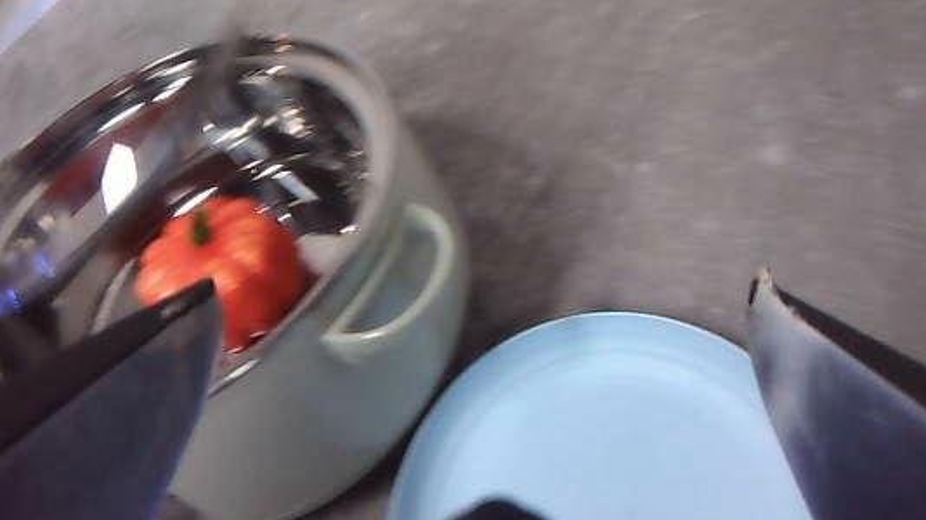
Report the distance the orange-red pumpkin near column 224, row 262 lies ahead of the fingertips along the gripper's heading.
21.7 cm
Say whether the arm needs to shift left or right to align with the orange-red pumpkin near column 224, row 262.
left
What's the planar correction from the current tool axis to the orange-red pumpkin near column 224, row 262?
left: 12.5 cm; down: 11.6 cm
